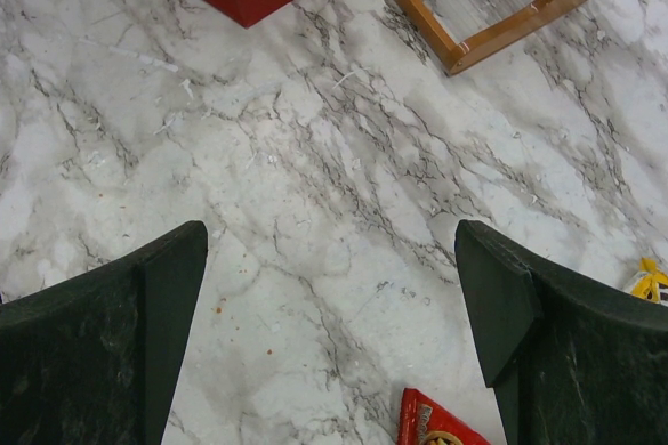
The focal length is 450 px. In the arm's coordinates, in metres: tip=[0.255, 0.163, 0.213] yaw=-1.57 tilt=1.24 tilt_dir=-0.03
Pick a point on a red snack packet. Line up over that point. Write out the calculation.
Red snack packet: at (426, 422)
Going straight down, the gripper lands at: (312, 290)
Offset right in the picture ≈ 0.074 m
Offset up in the picture ≈ -0.087 m
Picture right, in the arm's axes = (cos(yaw), sin(yaw)) = (cos(-1.57), sin(-1.57)) = (0.001, -1.000)
Picture up, in the arm's axes = (-sin(yaw), cos(yaw)) = (1.000, 0.001)
Move = offset right × picture right + offset up × picture up = 0.074 × (0.001, -1.000) + (-0.087) × (1.000, 0.001) = (-0.087, -0.074) m
New position = tip + move = (0.255, 0.163) + (-0.087, -0.074) = (0.168, 0.089) m
Distance to move = √((-0.087)² + (-0.074)²) = 0.114 m
Lined up before the move (within 0.02 m)? 0.114 ≥ 0.02, so no
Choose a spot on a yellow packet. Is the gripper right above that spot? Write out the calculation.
Yellow packet: at (652, 285)
Going straight down, the gripper lands at: (312, 290)
Offset right in the picture ≈ 0.259 m
Offset up in the picture ≈ 0.000 m
Picture right, in the arm's axes = (cos(yaw), sin(yaw)) = (cos(-1.57), sin(-1.57)) = (0.001, -1.000)
Picture up, in the arm's axes = (-sin(yaw), cos(yaw)) = (1.000, 0.001)
Move = offset right × picture right + offset up × picture up = 0.259 × (0.001, -1.000) + 0.000 × (1.000, 0.001) = (0.000, -0.259) m
New position = tip + move = (0.255, 0.163) + (0.000, -0.259) = (0.255, -0.096) m
Distance to move = √(0.000² + (-0.259)²) = 0.259 m
Lined up (within 0.02 m)? 0.259 ≥ 0.02, so no
